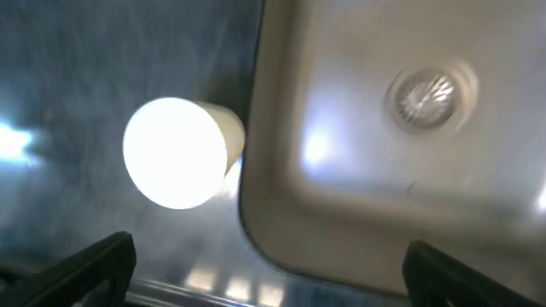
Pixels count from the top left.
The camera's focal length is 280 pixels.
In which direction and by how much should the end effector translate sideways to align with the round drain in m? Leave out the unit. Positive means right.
+0.126

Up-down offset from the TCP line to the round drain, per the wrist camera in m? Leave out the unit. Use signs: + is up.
+0.012

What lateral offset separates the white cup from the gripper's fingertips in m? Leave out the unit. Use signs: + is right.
-0.068

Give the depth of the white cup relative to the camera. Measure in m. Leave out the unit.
0.192

